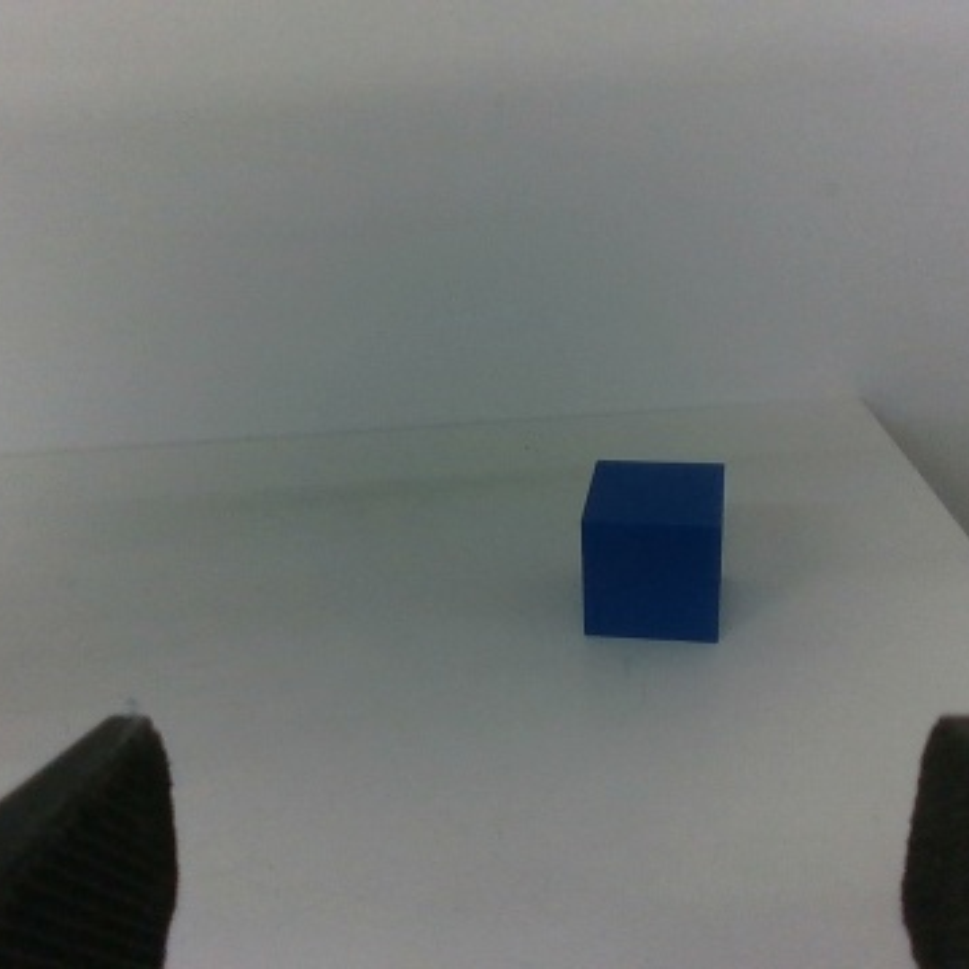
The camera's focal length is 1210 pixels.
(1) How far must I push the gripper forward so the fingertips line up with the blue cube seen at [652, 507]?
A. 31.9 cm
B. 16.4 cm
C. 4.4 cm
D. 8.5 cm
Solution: A.
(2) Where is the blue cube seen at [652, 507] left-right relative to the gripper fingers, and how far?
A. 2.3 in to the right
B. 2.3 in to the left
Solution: A.
